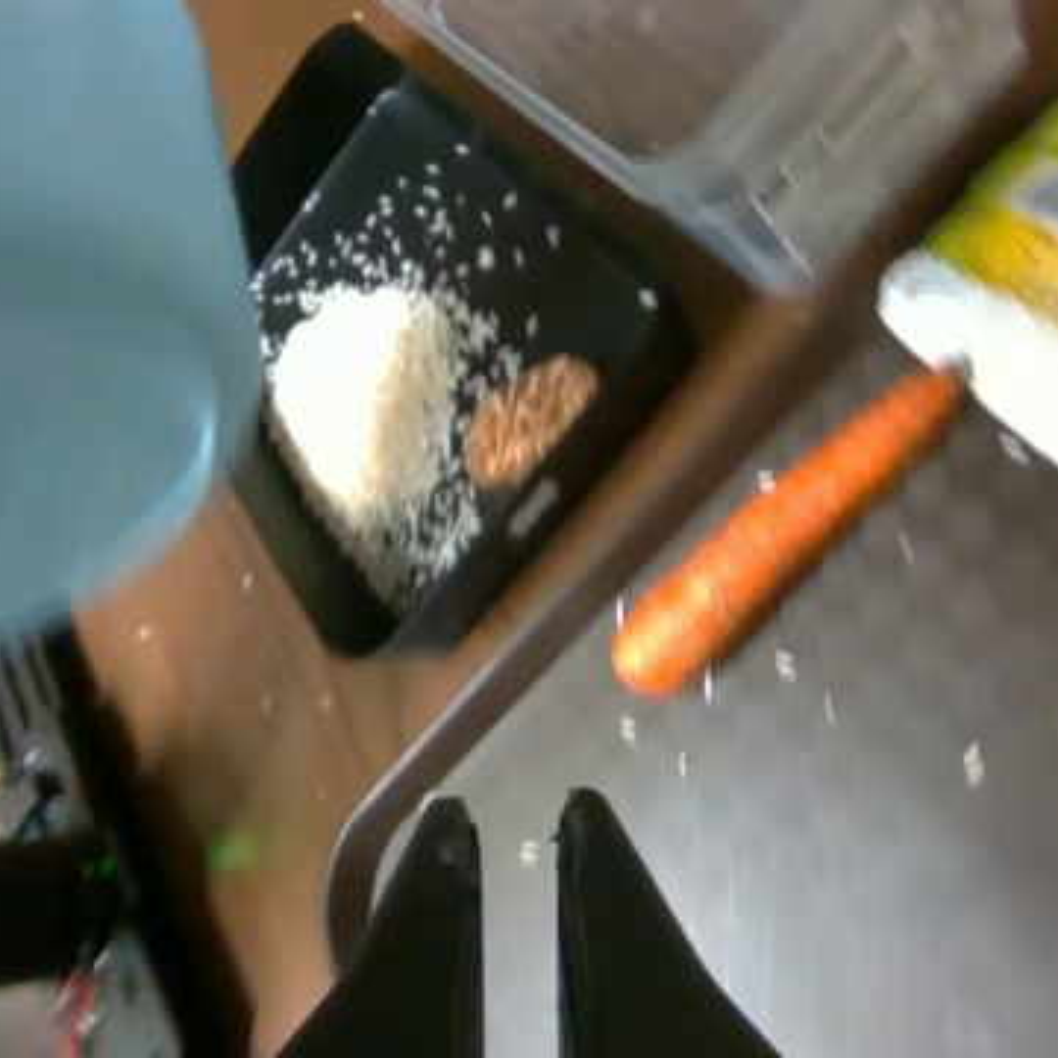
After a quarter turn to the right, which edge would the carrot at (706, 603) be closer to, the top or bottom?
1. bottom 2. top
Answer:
1.
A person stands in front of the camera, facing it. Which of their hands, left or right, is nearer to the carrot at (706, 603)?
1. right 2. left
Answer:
2.
